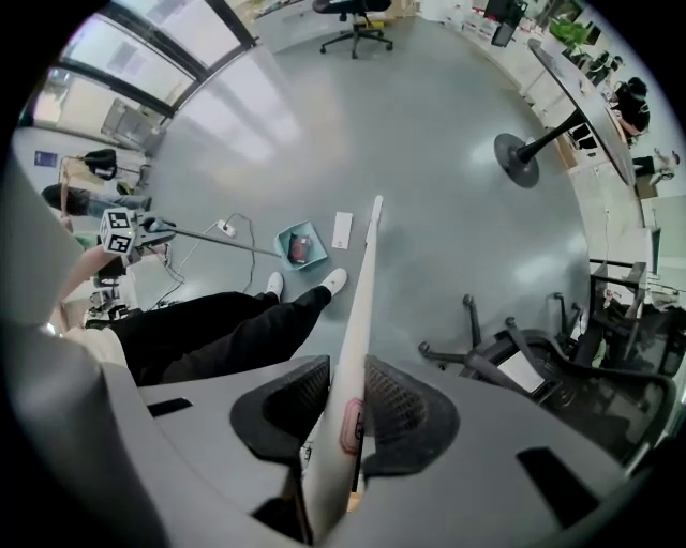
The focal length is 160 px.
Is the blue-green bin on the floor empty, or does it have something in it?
It has something in it
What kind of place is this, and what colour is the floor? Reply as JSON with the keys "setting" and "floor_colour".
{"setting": "office", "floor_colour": "grey"}
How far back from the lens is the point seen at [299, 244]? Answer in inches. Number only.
36.8
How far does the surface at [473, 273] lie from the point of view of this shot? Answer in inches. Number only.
33.0
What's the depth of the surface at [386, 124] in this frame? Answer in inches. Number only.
31.9
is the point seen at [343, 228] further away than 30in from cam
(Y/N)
Y.
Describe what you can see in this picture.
Your gripper holds a long white object over a grey office floor, with a small blue-green bin, a person in black trousers and white shoes, office chairs and a round table in view.
